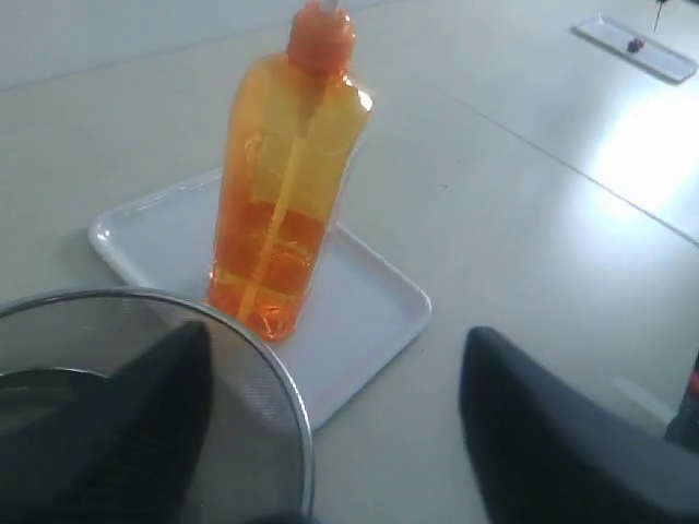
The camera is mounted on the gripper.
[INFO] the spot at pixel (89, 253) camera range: 0.46 m.
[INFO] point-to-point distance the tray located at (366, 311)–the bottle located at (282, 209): 0.17 m.
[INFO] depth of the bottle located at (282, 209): 0.33 m.
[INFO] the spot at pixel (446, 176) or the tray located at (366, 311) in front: The tray located at (366, 311).
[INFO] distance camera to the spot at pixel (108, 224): 0.49 m.
